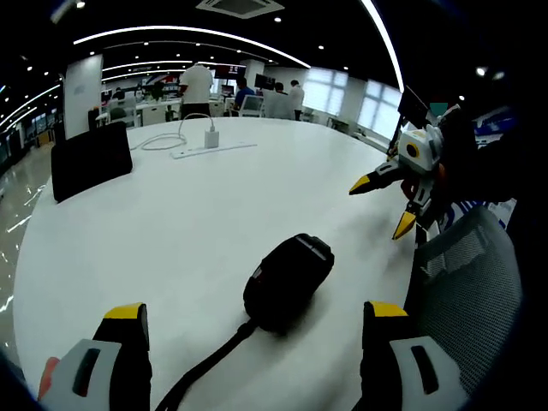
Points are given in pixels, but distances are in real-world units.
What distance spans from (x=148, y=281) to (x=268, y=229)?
183 millimetres

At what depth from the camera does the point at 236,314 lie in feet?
0.54

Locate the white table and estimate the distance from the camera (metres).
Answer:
(172,213), 0.264 metres

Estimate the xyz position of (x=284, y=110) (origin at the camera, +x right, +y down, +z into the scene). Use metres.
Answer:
(0.202, -1.049, 1.557)

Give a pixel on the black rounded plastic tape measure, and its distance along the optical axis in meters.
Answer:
(289, 282), 0.124 meters

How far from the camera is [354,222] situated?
335 millimetres

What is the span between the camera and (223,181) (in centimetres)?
36.3

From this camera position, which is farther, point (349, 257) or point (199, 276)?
point (349, 257)

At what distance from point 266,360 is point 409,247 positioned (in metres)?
0.36

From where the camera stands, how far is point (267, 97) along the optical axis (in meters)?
1.35

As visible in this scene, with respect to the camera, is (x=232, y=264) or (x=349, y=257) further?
(x=349, y=257)

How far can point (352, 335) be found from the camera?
0.515ft

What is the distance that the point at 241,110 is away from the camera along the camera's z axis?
240.1 cm

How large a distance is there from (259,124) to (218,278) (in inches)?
39.72

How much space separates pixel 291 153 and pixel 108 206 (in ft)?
1.85

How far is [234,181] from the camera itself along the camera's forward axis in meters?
0.37

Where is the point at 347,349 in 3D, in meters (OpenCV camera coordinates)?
(0.090, 0.143, 0.143)

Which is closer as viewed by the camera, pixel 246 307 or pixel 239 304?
pixel 246 307

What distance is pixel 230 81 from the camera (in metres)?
3.08
